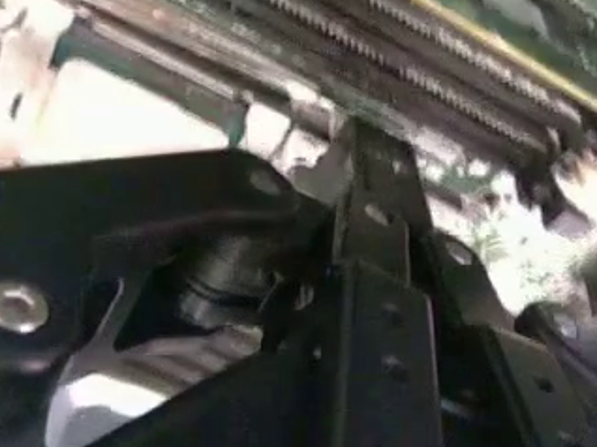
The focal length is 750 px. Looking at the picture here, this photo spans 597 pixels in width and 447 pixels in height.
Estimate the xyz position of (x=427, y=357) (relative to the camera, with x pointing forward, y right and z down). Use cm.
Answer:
(8.7, 1.5, 1.6)

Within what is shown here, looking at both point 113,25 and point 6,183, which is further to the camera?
point 113,25

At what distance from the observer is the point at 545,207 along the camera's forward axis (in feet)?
0.512

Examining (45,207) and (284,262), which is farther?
(284,262)

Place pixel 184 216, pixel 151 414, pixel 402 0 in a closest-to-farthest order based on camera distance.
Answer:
1. pixel 151 414
2. pixel 184 216
3. pixel 402 0

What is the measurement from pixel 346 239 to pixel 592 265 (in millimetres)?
99

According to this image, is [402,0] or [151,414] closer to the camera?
[151,414]

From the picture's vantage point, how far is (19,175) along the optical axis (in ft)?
0.289

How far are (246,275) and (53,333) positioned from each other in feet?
0.134

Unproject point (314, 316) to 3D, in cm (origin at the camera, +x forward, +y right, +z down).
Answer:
(9.8, 0.2, 1.2)

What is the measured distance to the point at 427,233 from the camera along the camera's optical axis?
0.127 meters

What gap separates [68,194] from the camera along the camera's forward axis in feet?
0.295

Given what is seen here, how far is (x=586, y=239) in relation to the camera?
180 mm

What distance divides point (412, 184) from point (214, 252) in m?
0.050

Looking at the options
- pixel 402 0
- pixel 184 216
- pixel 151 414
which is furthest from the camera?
pixel 402 0

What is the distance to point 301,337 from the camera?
0.095 metres

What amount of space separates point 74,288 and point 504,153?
4.40 inches

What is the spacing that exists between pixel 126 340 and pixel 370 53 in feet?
0.270

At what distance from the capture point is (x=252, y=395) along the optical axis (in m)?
0.080

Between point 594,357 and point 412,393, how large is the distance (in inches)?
1.81

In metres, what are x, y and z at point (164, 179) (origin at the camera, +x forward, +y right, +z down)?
(0.101, -0.018, -0.006)

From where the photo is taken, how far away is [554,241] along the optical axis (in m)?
0.182

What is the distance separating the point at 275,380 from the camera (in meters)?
0.083
